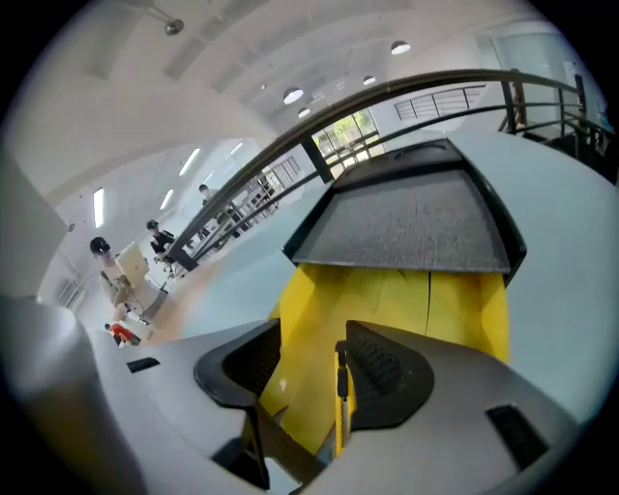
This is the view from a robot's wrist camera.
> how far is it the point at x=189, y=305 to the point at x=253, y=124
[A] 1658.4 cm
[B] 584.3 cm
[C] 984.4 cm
B
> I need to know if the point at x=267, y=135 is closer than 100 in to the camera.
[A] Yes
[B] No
B
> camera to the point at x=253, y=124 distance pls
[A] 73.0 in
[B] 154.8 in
B
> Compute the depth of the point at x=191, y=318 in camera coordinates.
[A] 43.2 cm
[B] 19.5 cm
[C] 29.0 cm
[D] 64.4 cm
A
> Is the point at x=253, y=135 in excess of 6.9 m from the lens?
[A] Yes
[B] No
B
